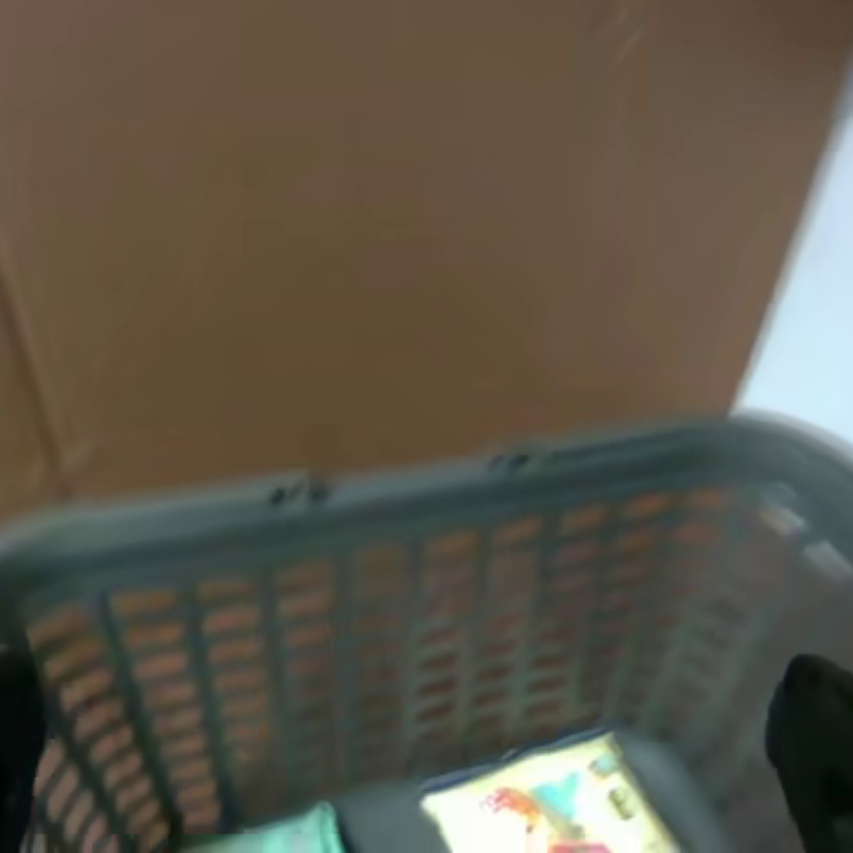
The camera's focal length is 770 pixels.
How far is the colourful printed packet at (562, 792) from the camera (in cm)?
47.0
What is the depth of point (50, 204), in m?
0.402
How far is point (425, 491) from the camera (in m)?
0.362
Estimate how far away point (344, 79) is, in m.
0.422
